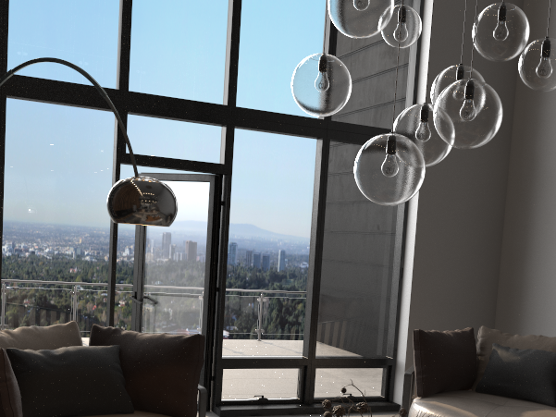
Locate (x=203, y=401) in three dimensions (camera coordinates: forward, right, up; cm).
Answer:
(476, -45, -115)

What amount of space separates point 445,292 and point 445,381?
1539mm

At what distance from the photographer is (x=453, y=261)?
7.33m

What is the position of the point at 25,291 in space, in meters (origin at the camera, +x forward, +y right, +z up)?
(6.23, -1.90, -0.64)

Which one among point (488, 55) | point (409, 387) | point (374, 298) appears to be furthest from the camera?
point (374, 298)

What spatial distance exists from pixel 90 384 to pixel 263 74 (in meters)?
3.34

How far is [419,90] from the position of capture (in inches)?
289

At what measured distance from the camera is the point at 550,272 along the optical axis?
686 cm

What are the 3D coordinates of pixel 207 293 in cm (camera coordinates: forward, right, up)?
(672, -58, -71)

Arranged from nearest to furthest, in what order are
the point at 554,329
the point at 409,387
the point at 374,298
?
the point at 409,387, the point at 554,329, the point at 374,298

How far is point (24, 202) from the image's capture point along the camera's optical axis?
246 inches

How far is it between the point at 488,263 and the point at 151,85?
340 cm

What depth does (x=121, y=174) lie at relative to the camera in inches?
916

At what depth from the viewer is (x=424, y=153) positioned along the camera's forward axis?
3.04 metres

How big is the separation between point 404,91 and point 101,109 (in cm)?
270

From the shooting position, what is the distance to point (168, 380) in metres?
4.65

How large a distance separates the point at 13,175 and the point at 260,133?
1977 millimetres

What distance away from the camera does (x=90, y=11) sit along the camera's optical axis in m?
6.46

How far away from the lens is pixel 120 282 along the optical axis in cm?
2314

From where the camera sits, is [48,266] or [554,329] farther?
[554,329]

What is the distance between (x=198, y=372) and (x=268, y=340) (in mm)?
2269

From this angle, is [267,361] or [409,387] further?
[267,361]

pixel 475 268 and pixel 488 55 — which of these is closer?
pixel 488 55
